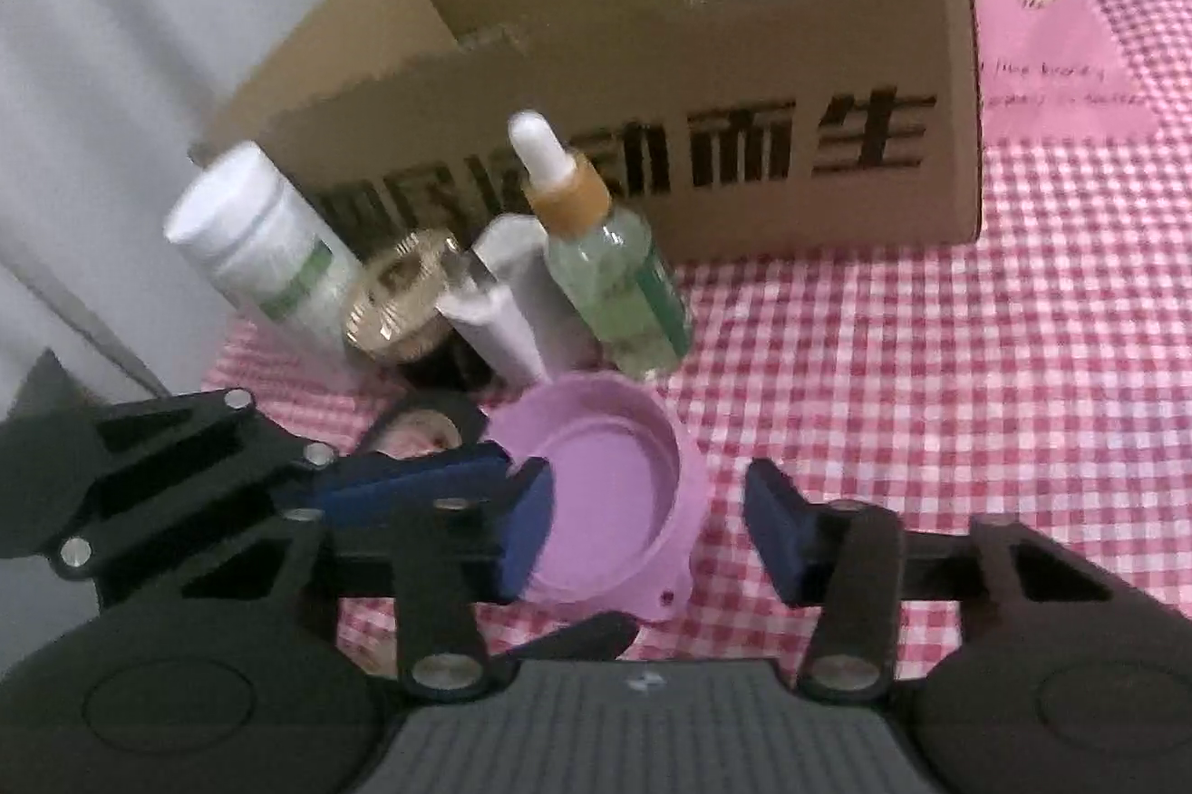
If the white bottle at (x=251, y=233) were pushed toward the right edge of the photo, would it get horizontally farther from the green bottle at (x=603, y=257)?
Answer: no
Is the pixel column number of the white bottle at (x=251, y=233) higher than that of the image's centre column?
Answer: no
